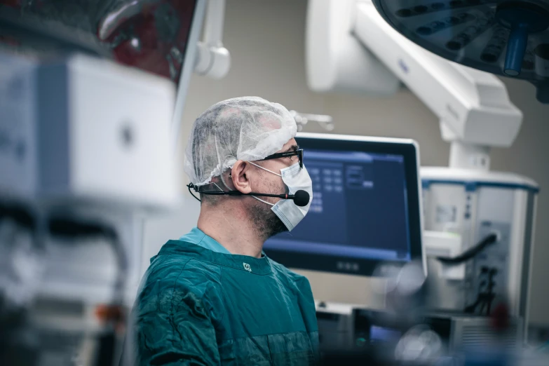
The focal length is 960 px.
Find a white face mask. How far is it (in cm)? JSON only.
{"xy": [294, 186], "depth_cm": 179.9}
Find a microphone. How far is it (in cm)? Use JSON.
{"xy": [296, 197], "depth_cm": 178.7}
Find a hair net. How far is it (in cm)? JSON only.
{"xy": [236, 136], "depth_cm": 172.8}
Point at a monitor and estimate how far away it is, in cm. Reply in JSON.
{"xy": [356, 206], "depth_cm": 219.5}
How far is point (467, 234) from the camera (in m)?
2.195
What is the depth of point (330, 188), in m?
2.206
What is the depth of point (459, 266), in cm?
216.6
